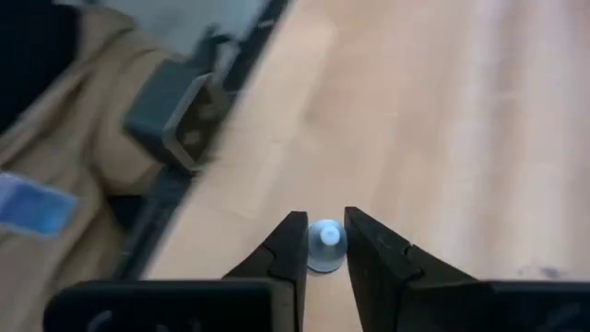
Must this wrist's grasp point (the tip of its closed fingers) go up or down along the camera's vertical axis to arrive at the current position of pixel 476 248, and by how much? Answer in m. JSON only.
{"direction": "down", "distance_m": 0.026}

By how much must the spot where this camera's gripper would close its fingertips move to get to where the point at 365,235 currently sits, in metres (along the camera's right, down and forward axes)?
(0.008, 0.000, -0.029)

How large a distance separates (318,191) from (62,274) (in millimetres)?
343

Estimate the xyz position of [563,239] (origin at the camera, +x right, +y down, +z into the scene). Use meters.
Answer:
(0.152, 0.040, 0.167)

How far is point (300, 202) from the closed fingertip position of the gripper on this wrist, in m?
0.065

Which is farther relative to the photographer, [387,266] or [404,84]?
[404,84]

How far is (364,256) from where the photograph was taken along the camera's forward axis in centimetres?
8.0

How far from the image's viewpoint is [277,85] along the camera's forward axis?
0.673 ft

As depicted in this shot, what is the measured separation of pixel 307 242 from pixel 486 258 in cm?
13.0

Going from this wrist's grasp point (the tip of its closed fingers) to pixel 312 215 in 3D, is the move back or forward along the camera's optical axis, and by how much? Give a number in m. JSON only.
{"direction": "forward", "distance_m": 0.062}

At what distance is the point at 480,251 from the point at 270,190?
0.123 meters

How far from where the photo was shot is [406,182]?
0.587 feet

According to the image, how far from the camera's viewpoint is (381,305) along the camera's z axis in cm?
7.0

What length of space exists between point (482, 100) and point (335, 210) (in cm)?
13.1

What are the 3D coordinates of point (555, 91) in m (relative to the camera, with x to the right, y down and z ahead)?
(0.181, -0.054, 0.206)

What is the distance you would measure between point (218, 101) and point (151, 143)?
4.4 centimetres

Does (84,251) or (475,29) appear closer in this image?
(475,29)

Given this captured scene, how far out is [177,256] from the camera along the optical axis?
161 mm

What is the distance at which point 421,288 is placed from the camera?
53mm

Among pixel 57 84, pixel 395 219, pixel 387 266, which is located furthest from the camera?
pixel 57 84

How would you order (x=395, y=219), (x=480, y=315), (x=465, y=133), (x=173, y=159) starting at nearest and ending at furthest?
(x=480, y=315) → (x=173, y=159) → (x=395, y=219) → (x=465, y=133)

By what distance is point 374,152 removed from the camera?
0.611 ft

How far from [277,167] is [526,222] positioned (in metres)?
0.149

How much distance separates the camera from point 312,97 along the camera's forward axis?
7.93 inches

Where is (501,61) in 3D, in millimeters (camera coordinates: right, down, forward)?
(151, -78, 216)

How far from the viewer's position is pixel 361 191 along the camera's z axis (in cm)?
17.7

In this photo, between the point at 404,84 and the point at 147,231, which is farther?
the point at 404,84
